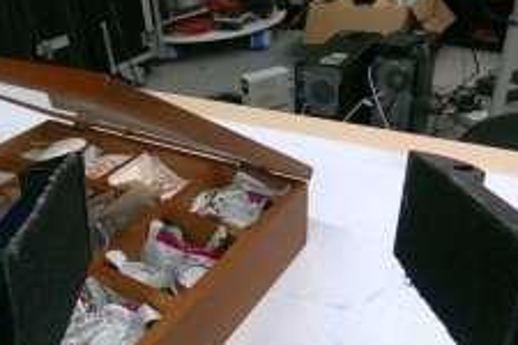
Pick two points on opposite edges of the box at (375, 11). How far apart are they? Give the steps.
Physical span ~ 67.0 cm
Edges: (307, 18), (444, 4)
Apparent span = sqrt((444 - 307)**2 + (18 - 4)**2) = 138 px
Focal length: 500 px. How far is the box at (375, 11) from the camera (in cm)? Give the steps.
Depth = focal length * physical span / apparent span = 500 * 67.0 / 138 = 242.8 cm
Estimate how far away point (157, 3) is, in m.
2.702
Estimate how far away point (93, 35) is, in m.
2.090
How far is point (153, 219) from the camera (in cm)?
30.7
